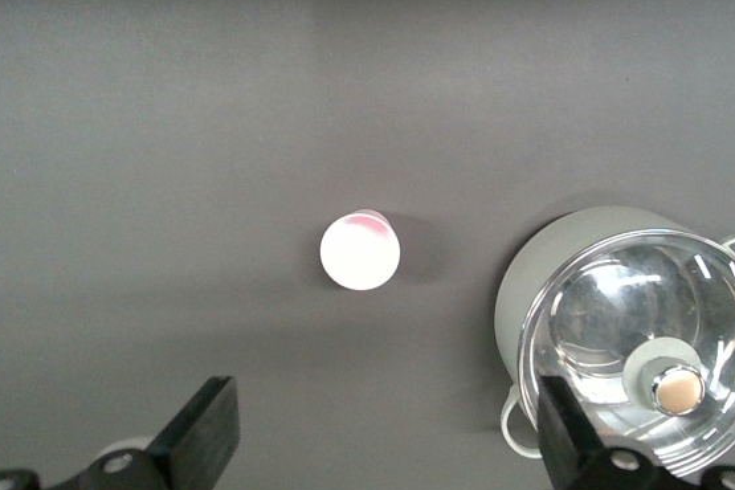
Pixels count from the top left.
<question>Let's figure out how wide the pink cup is.</question>
<answer>7.5 cm</answer>
<question>Seen from the camera, which is farther off, the pink cup or the knob?</question>
<answer>the pink cup</answer>
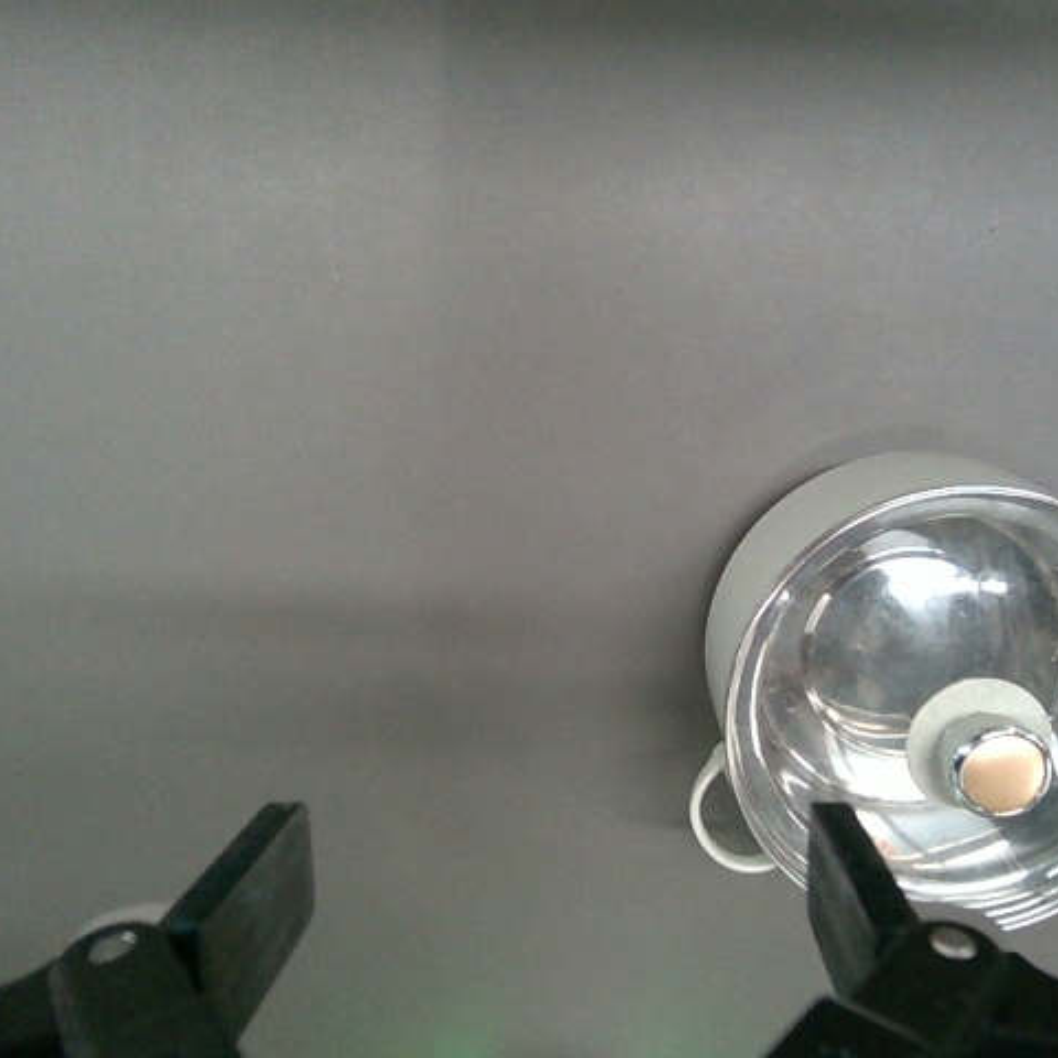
<question>Let's figure out how wide the knob is.</question>
<answer>4.2 cm</answer>
<question>Seen from the camera, which is farther off, the pale pot or the knob?</question>
<answer>the pale pot</answer>
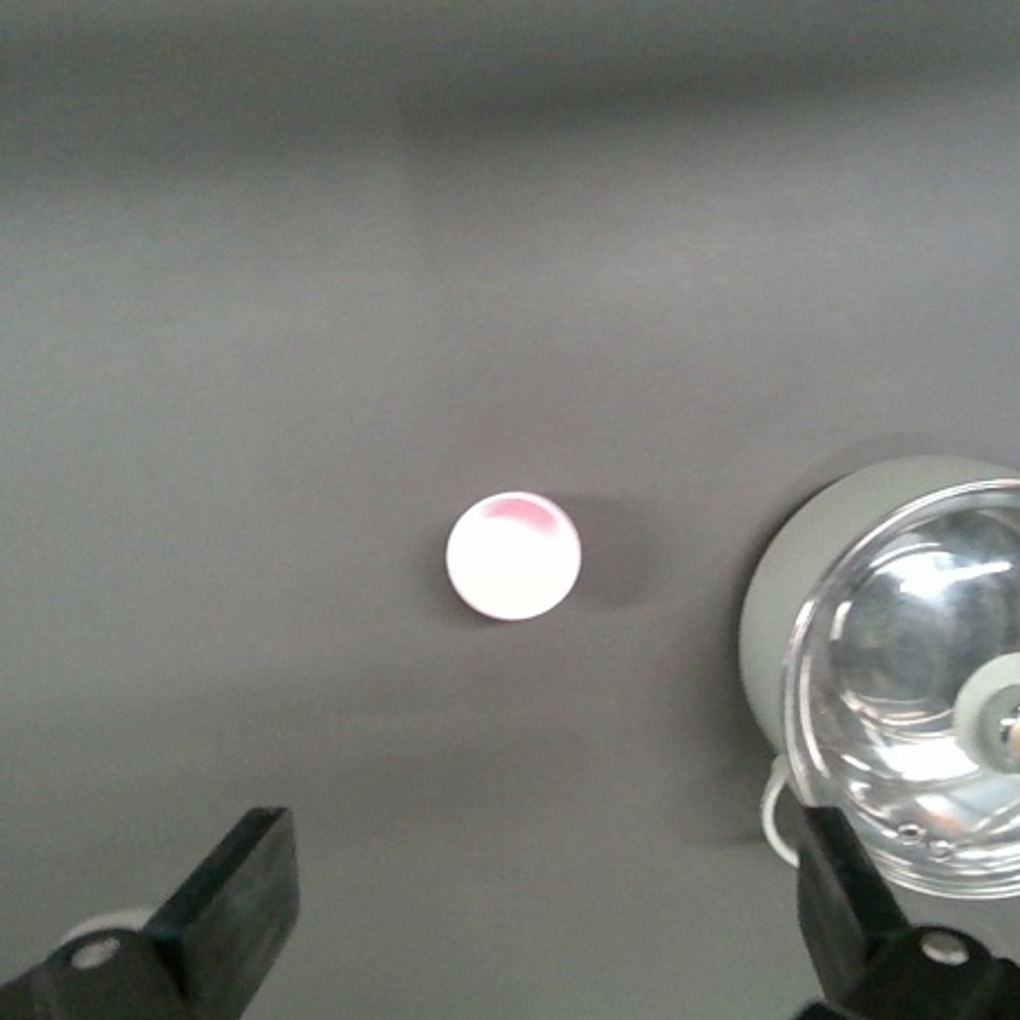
<question>Let's figure out how wide the pale pink cup is.</question>
<answer>8.0 cm</answer>
